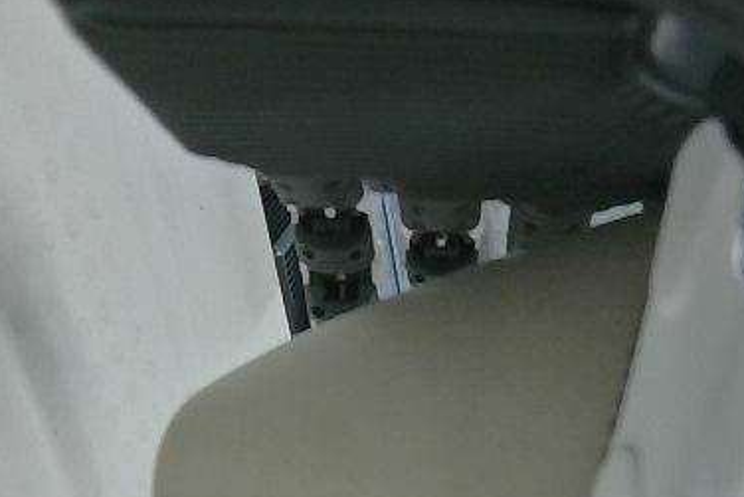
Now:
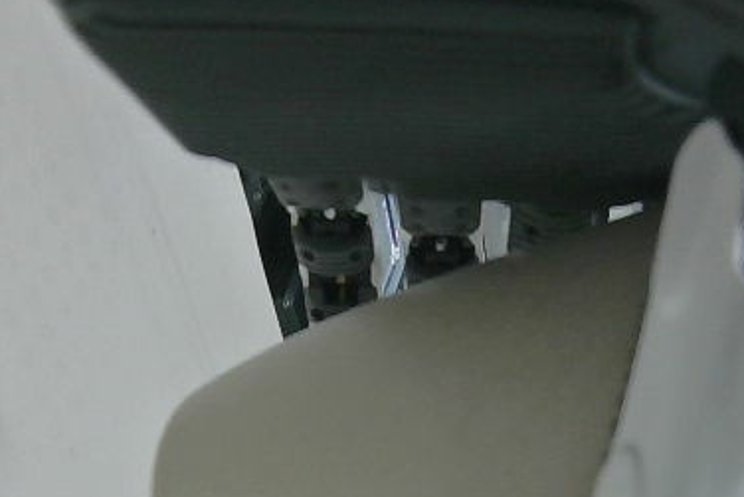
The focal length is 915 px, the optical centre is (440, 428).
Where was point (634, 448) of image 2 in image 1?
moved
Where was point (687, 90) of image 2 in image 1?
on the gripper
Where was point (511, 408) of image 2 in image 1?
moved
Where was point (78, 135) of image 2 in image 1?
[181, 371]
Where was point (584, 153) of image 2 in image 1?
on the gripper
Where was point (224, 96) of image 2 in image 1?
on the gripper
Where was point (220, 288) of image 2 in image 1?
out of view
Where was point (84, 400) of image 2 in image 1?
out of view
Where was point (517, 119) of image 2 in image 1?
on the gripper
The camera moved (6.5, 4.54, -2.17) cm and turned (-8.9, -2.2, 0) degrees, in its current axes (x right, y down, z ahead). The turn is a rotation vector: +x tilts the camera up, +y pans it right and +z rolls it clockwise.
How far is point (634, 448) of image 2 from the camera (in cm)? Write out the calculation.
In image 1: it moved, so can't triangulate
Depth by eye ≈ 8.5 cm
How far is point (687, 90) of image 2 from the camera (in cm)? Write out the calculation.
In image 1: it moves with the camera, so can't triangulate
Depth by eye ≈ 7.7 cm
